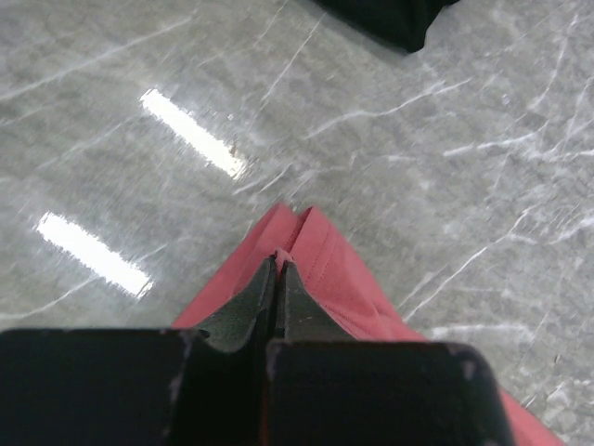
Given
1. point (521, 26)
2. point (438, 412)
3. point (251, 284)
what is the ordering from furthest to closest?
point (521, 26) → point (251, 284) → point (438, 412)

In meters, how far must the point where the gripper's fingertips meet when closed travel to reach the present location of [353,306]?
0.096

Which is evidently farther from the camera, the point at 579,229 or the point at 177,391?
the point at 579,229

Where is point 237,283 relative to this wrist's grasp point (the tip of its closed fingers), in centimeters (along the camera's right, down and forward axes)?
(-2.9, 1.7, 6.9)

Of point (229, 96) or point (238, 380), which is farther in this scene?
point (229, 96)

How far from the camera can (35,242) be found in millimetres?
194

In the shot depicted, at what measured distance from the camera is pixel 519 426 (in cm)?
28.6

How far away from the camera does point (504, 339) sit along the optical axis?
28.1 centimetres

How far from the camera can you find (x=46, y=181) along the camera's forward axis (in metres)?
0.193

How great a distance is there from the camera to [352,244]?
0.793ft

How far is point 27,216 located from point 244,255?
0.119m

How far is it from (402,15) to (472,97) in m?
0.088

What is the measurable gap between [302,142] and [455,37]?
13.5cm

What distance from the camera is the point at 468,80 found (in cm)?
25.5

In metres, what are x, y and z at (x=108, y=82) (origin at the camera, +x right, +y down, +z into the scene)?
(-0.103, -0.078, 0.197)

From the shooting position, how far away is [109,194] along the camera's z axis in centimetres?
20.2

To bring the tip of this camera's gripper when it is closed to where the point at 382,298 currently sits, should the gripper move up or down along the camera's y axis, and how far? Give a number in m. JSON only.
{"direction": "down", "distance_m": 0.032}

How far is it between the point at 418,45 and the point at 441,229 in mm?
122

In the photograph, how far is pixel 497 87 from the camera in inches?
10.30

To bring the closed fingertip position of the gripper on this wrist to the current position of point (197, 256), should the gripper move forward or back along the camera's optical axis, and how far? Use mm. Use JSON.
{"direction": "forward", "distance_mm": 67}

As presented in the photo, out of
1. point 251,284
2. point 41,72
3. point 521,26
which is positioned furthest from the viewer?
point 521,26

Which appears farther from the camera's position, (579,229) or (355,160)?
(579,229)

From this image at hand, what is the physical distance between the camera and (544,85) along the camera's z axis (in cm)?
27.2

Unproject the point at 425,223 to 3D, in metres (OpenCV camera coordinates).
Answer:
(0.091, -0.001, 0.255)

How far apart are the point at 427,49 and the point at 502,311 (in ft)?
0.661

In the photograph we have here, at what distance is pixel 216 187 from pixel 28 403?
0.628 ft

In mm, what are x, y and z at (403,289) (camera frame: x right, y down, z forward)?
(75, 45, 254)
